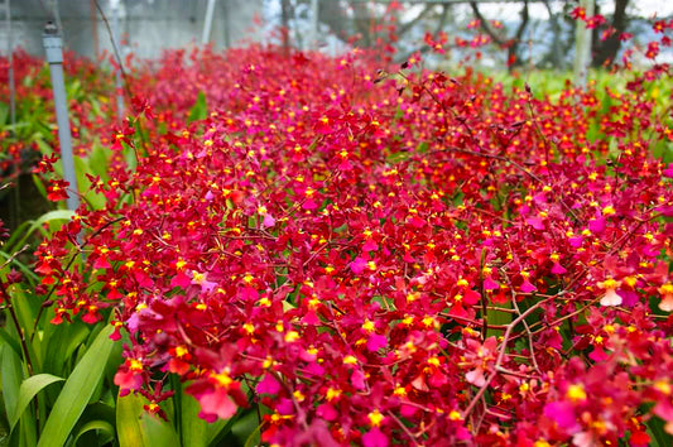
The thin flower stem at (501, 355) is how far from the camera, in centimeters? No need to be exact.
80 cm
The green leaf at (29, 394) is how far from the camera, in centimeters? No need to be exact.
94 cm
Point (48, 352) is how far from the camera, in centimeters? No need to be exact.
111 cm
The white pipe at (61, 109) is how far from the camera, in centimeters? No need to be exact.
138 cm
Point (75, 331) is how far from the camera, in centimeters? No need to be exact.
113 cm
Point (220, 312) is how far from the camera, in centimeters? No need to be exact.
83 cm
